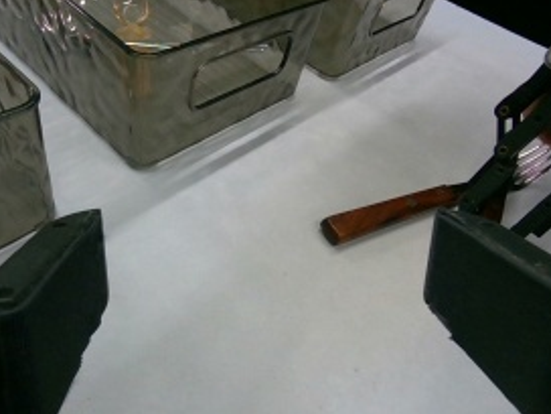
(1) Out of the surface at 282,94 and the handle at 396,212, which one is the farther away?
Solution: My answer is the surface at 282,94.
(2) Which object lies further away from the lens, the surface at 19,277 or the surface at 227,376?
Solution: The farther one is the surface at 227,376.
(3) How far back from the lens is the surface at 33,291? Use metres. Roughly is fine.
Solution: The surface at 33,291 sits about 0.06 meters away.
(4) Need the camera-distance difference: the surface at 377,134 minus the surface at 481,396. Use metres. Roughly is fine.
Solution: The surface at 377,134 is farther by 0.12 meters.
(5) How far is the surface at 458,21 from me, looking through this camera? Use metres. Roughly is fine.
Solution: Close to 0.51 meters.
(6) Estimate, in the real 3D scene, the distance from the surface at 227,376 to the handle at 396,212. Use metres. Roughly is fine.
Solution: It comes to 0.14 meters.
